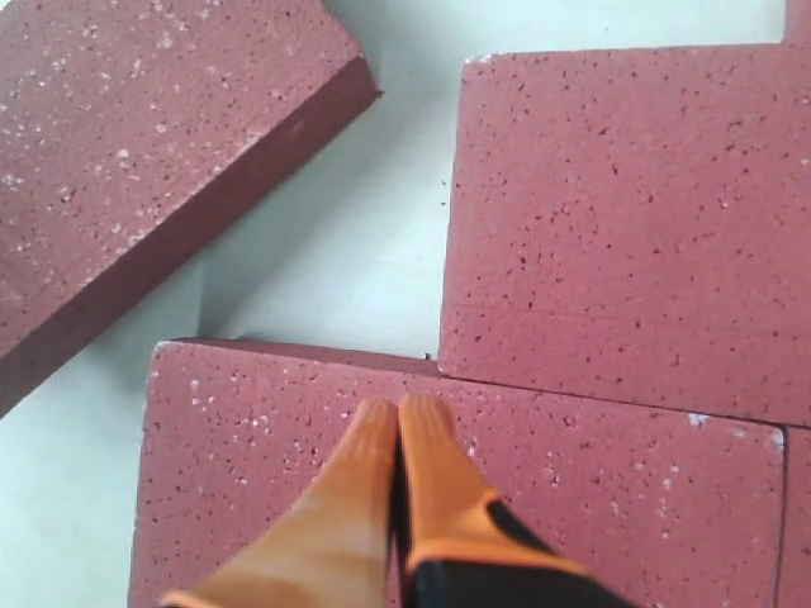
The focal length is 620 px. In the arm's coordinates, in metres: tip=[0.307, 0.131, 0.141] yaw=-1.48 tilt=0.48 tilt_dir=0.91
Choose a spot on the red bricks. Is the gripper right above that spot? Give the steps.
Red bricks: pixel (634, 215)
Going straight down, the gripper lands at: (503, 361)
Error right in the image ~ 0.041 m
Error up in the image ~ 0.051 m
Image right, in the arm's axes = (cos(yaw), sin(yaw)) = (cos(-1.48), sin(-1.48)) = (0.091, -0.996)
Image up, in the arm's axes = (-sin(yaw), cos(yaw)) = (0.996, 0.091)
Move = error right * image right + error up * image up = 0.041 * (0.091, -0.996) + 0.051 * (0.996, 0.091) = (0.055, -0.036) m
Goal = tip + move = (0.307, 0.131) + (0.055, -0.036) = (0.362, 0.095) m
Length of the move = sqrt(0.055**2 + (-0.036)**2) = 0.066 m
Lined up (within 0.02 m)? 0.066 >= 0.02, so no
